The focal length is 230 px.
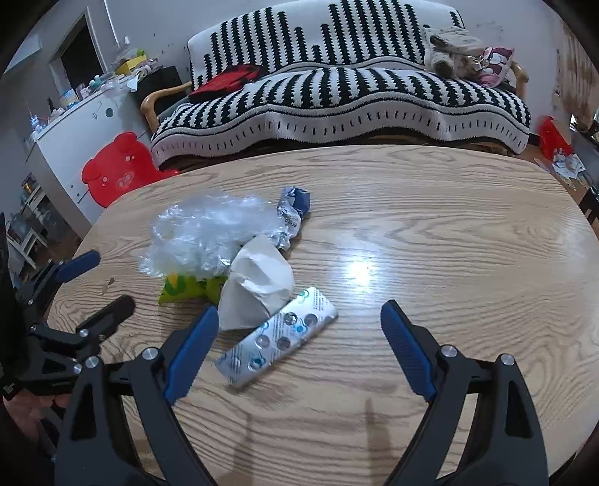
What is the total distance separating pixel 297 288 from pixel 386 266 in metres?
0.091

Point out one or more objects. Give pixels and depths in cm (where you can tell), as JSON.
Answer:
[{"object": "crumpled white paper tissue", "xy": [258, 282], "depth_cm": 17.2}, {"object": "flat silver foil blister pack", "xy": [279, 340], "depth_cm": 17.4}, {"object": "oval wood-grain table", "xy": [449, 269], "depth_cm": 19.7}, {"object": "crinkly clear plastic bag", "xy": [204, 234]}]

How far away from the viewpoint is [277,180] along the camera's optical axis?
1.137 feet

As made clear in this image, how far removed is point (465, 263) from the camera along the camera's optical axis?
0.197m

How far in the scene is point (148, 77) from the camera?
2.942ft

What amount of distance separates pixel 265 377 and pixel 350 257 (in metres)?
0.143

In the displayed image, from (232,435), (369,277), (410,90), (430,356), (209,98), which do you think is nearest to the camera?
(430,356)

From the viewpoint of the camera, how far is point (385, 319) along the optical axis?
0.108 metres

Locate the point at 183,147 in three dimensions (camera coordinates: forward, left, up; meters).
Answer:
(0.798, 0.485, 0.403)

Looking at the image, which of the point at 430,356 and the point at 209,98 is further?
the point at 209,98

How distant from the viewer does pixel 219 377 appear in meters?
0.176

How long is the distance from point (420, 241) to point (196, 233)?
0.726 ft

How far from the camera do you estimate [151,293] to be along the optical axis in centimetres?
25.4

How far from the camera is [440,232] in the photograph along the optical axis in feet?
0.745

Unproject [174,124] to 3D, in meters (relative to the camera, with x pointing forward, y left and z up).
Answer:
(0.758, 0.527, 0.503)

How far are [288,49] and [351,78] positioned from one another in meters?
0.553

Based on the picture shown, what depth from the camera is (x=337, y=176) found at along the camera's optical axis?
32.2 cm

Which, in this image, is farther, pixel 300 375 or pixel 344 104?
pixel 344 104
